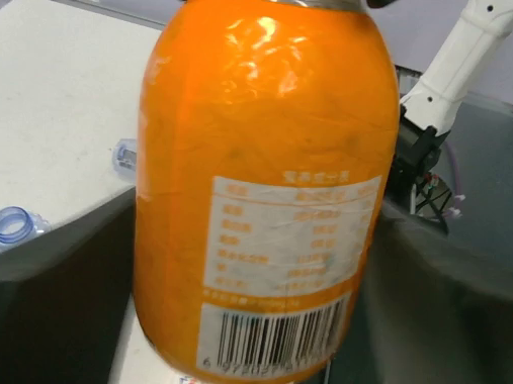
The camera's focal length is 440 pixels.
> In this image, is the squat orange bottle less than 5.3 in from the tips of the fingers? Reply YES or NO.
YES.
